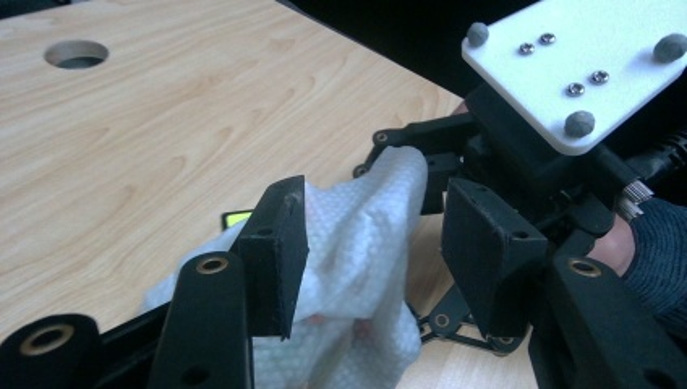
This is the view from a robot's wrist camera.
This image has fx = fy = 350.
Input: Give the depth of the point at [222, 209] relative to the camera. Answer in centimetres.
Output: Approx. 24.6 centimetres.
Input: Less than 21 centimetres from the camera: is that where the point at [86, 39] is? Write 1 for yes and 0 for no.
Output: 0
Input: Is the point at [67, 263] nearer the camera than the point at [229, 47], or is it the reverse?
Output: The point at [67, 263].
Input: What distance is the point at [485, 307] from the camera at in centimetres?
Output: Approx. 7.8 centimetres.
